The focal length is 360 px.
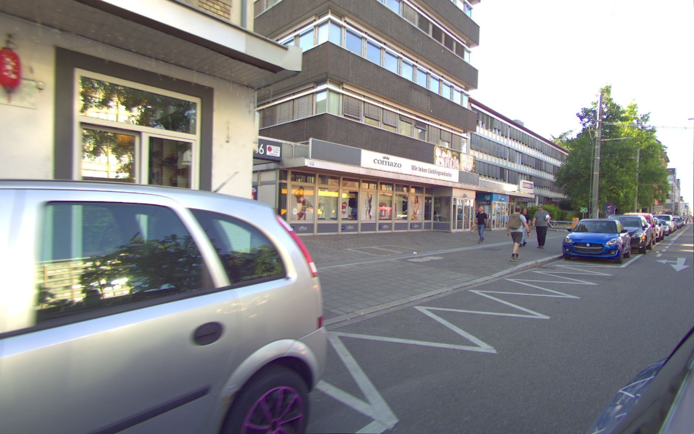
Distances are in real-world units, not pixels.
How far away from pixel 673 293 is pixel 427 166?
1378 centimetres

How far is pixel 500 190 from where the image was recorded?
26831 mm

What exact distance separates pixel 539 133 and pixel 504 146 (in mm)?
16525

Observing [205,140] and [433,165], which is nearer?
[205,140]

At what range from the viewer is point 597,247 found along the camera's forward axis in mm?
12112

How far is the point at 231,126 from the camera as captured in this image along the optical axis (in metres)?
6.57

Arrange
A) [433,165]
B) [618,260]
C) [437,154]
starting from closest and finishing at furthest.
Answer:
[618,260] < [433,165] < [437,154]

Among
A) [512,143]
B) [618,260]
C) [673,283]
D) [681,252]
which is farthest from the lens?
[512,143]

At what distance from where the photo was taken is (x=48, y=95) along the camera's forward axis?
15.5 ft

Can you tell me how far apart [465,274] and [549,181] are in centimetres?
7333

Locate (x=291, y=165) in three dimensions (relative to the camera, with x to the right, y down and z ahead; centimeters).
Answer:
(-202, -180, 1423)

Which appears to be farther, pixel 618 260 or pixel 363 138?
pixel 363 138

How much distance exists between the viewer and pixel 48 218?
4.95 ft

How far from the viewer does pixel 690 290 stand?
7.48 metres

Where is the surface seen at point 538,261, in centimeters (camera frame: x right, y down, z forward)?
(623, 148, 1138)

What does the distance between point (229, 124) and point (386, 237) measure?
11167 millimetres

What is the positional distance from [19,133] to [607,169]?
4414 centimetres

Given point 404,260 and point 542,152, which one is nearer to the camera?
point 404,260

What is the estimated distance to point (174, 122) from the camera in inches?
308

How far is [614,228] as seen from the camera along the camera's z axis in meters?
13.6

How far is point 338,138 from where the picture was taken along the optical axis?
1604 cm

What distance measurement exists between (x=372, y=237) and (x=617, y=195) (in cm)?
3697

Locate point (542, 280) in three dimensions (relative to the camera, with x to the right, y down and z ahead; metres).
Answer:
(4.71, 1.52, 8.45)
